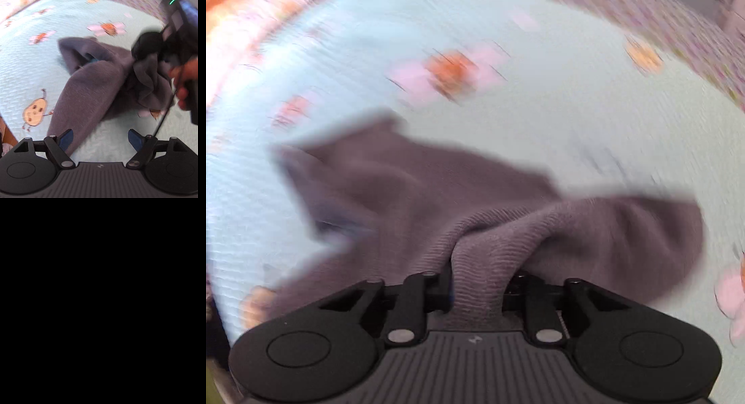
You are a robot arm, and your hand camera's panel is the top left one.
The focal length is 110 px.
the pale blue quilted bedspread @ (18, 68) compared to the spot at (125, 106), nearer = spot at (125, 106)
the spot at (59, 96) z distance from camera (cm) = 32.5
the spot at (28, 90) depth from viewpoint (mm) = 335
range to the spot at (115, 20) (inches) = 20.3
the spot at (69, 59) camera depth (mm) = 318
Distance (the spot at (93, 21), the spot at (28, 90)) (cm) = 46.3
